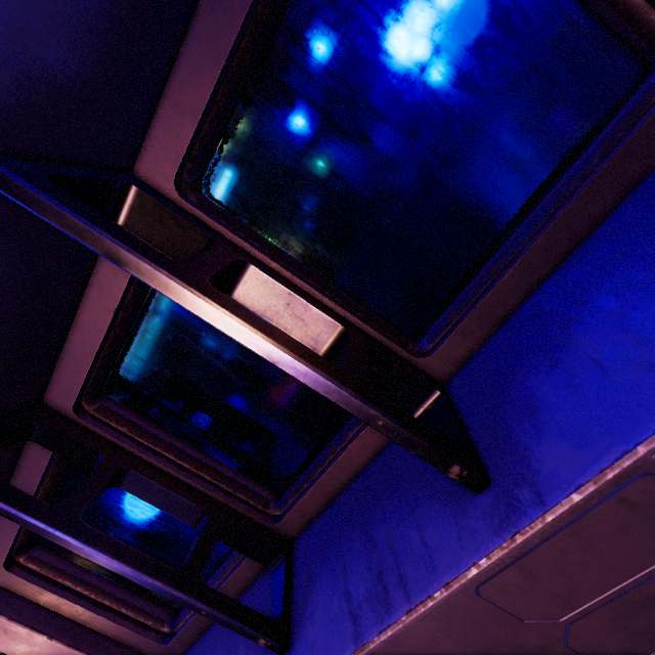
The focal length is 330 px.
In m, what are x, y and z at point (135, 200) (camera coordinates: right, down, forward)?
(-0.64, -0.43, 1.09)

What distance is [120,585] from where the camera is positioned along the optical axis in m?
2.25

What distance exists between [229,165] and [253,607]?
2.15 m

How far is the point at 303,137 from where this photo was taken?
1.21 meters

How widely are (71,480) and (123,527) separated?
1.42 ft

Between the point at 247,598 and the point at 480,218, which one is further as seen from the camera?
the point at 247,598

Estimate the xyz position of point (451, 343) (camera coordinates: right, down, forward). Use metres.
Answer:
(0.47, 0.06, 1.25)

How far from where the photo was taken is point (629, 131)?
996 mm

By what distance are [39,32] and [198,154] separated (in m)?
0.47

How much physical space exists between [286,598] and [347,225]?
1.67 m

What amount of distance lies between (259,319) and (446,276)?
82 cm

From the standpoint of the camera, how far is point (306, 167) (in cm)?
124

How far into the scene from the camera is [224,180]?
128cm

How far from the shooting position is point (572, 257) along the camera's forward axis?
1091 millimetres

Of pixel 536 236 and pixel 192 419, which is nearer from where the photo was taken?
pixel 536 236

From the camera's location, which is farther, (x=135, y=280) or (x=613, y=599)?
(x=135, y=280)

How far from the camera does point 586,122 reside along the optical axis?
1.12m

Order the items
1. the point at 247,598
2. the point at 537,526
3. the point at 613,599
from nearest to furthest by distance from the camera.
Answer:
1. the point at 537,526
2. the point at 613,599
3. the point at 247,598

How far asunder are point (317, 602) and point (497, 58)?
2128 millimetres

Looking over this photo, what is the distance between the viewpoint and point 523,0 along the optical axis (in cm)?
102

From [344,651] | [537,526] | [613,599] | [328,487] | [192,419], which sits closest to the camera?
[537,526]

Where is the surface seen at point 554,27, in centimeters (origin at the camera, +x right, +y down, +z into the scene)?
(72, -95, 104)

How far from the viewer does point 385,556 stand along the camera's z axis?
3.87 ft
